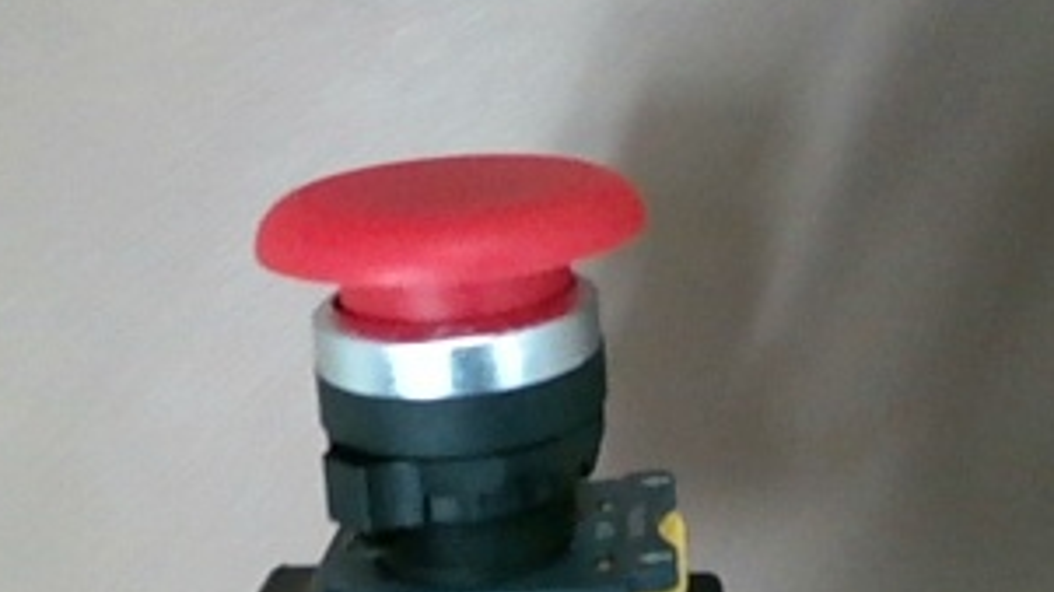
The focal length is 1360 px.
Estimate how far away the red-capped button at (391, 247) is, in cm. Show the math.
True size ≈ 3.6 cm
Endpoints: (261, 256), (634, 231)
Size in the image = √((634 - 261)² + (256 - 231)²) = 374 px
Depth = focal length · true size / size in the image = 1360 · 3.6 / 374 = 13.1 cm
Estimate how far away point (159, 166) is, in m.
0.231
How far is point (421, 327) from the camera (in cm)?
12.5
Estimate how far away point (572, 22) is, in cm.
22.2
